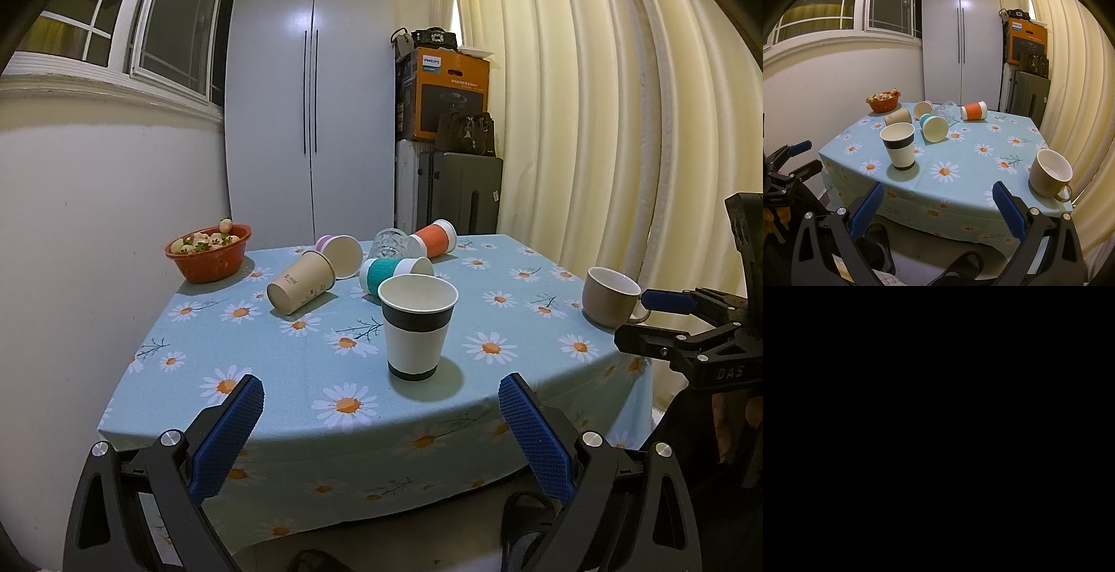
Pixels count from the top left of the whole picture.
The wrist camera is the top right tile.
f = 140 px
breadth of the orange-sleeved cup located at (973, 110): 6.2cm
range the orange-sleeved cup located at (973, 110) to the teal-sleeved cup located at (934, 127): 19.2cm
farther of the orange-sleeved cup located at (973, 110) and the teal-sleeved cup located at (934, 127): The orange-sleeved cup
